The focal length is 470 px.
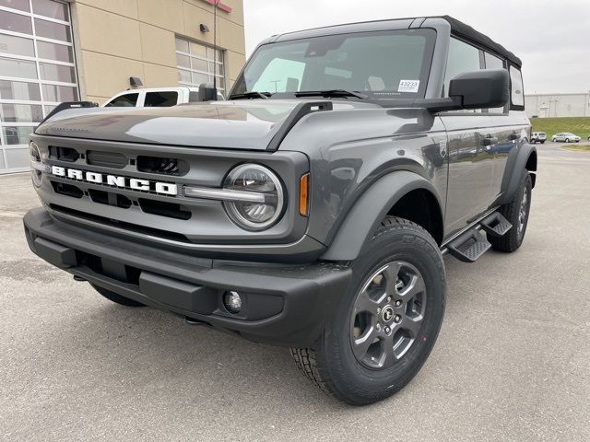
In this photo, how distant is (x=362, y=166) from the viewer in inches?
77.0

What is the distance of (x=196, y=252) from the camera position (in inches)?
73.3

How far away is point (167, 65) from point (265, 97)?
13756 millimetres

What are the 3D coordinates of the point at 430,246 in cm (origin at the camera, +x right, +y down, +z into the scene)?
(66, 12, 231)

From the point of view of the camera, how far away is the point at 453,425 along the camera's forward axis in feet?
6.70

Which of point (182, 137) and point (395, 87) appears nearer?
point (182, 137)

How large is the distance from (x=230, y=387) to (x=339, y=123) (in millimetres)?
1398

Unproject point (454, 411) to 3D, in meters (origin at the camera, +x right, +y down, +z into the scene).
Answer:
(0.72, 0.86, 2.15)

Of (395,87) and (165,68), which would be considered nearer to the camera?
(395,87)

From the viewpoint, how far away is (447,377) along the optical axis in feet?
8.00

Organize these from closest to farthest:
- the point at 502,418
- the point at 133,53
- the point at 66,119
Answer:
1. the point at 502,418
2. the point at 66,119
3. the point at 133,53

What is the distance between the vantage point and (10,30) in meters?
11.4

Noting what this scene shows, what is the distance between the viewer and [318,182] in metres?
1.74

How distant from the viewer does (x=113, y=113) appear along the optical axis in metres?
2.34

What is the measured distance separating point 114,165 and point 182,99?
693cm

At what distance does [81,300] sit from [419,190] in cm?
256

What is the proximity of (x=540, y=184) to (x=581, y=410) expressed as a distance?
984cm

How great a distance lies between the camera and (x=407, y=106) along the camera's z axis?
2.57m

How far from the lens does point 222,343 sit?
280 cm

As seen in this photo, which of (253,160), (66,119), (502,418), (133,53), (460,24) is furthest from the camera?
(133,53)

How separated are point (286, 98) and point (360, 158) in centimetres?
117

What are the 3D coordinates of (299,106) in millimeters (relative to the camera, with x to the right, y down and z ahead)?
(16, -444, 1829)

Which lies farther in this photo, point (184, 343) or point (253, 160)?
point (184, 343)
